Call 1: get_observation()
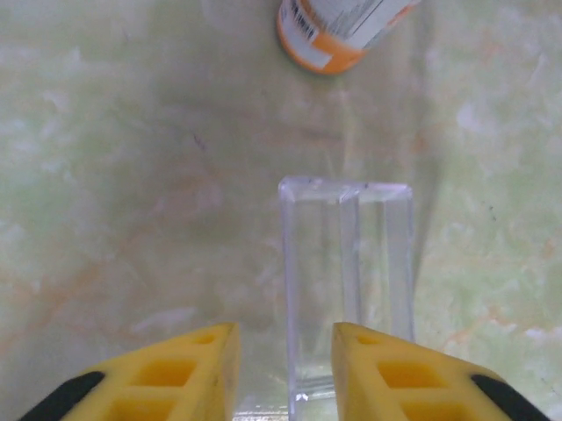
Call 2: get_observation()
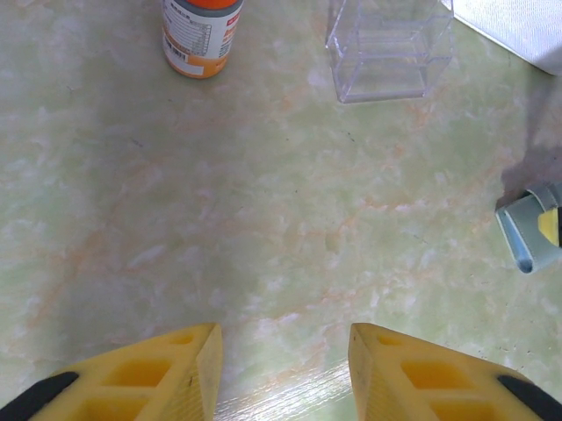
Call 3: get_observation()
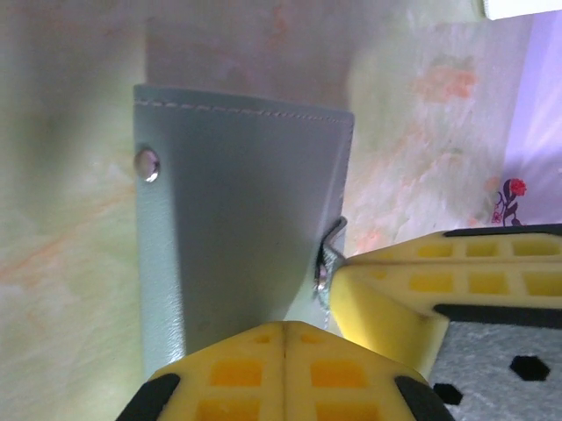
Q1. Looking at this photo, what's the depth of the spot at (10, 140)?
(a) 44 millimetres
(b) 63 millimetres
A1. b

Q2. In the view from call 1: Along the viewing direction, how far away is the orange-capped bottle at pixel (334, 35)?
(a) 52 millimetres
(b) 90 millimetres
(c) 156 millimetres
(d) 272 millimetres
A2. c

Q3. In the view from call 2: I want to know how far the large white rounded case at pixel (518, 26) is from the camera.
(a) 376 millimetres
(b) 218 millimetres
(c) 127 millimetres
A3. a

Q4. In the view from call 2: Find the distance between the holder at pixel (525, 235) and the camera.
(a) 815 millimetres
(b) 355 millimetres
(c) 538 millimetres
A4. b

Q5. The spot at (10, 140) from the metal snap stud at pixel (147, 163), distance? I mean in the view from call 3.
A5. 24 millimetres

